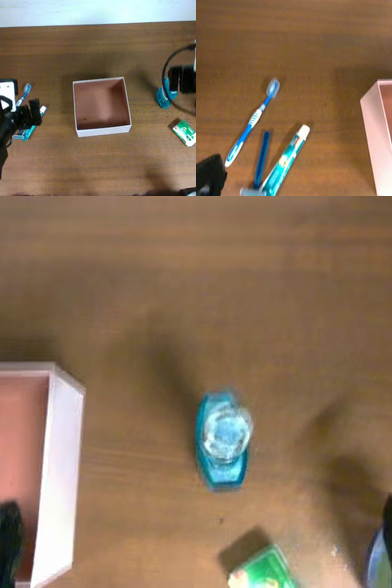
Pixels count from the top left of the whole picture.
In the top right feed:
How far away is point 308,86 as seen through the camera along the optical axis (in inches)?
15.85

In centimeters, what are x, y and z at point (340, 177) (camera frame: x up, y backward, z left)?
(-14.8, -32.7, -8.5)

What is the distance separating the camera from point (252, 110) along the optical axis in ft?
1.258

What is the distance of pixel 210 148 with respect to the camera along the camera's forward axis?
0.355m

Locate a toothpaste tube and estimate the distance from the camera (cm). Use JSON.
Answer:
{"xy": [286, 162], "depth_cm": 32.3}

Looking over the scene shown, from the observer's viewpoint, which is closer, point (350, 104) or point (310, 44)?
point (350, 104)

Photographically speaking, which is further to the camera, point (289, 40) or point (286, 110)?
point (289, 40)

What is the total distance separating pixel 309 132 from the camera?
362 mm

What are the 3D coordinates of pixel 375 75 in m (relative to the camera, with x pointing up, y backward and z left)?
(0.052, -0.411, -0.192)

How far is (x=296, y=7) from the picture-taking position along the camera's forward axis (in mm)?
499

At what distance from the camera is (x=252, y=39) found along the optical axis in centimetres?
45.6

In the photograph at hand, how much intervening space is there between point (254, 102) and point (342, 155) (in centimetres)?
20.9

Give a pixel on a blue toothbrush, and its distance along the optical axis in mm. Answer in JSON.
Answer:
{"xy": [252, 124], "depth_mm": 359}

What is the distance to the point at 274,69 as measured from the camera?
0.422m

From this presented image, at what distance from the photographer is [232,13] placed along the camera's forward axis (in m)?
0.491

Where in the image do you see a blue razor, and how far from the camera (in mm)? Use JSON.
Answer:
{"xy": [262, 161], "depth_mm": 336}

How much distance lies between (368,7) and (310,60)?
256mm

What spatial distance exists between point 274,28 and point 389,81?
1.025 ft

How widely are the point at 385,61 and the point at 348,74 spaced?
0.347 ft

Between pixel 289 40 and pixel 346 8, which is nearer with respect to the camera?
pixel 289 40
